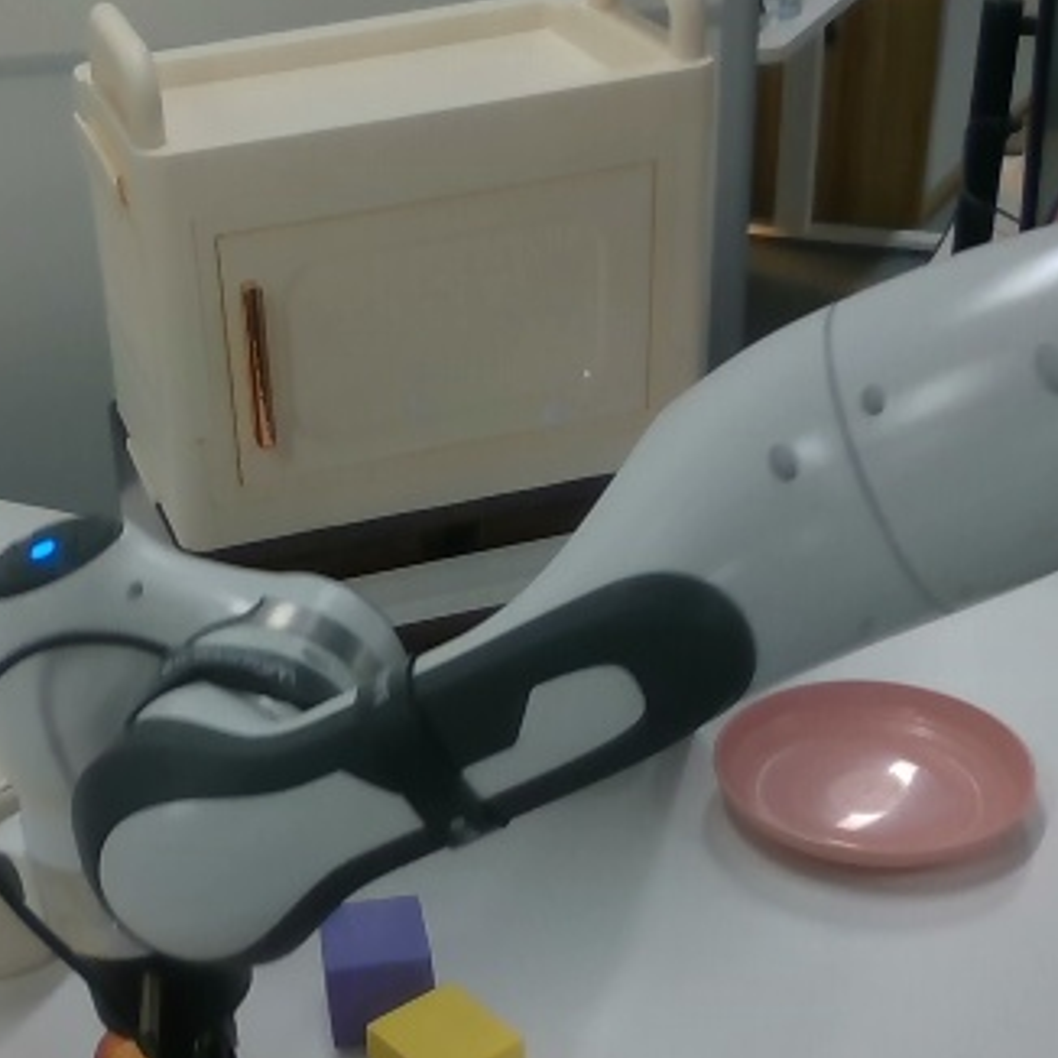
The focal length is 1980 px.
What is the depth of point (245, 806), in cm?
68.0
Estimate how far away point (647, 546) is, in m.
0.632
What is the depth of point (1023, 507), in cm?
60.2
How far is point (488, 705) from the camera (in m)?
0.646
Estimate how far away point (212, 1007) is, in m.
0.873
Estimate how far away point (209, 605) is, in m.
0.772
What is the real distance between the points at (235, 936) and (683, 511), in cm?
21.5
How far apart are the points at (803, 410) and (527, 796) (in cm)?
15.3
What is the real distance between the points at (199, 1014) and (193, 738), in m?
0.213
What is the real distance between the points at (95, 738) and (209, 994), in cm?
14.7
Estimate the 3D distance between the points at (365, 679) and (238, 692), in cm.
6.2
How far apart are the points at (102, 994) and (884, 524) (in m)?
0.413
